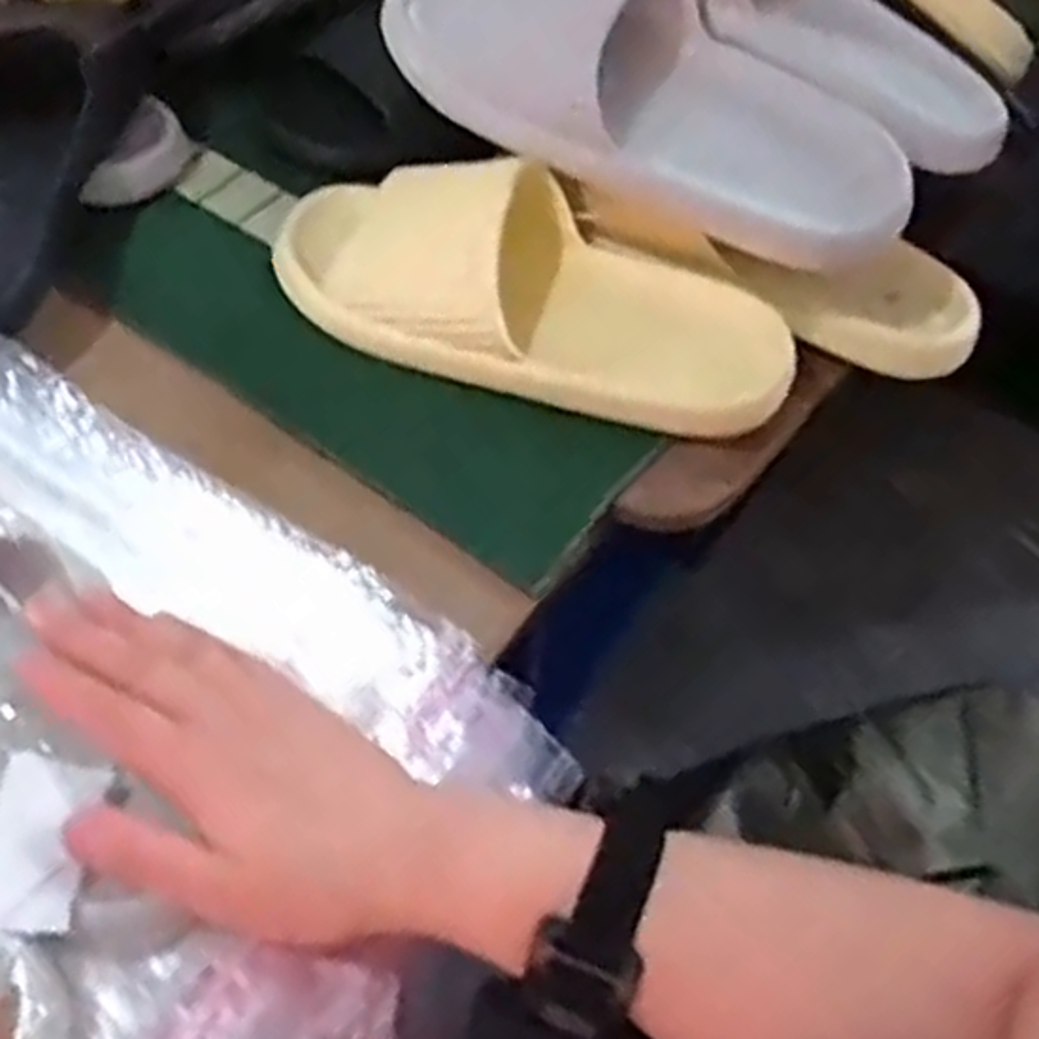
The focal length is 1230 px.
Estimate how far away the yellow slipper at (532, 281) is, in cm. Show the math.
Edges: (285, 217), (796, 352)
True size across the view ≈ 26.1 cm
Size in pixels = √((796 − 285)² + (352 − 217)²) = 529 px
Distance from the camera = focal length × true size ÷ size in pixels = 1230 × 26.1 ÷ 529 = 60.7 cm
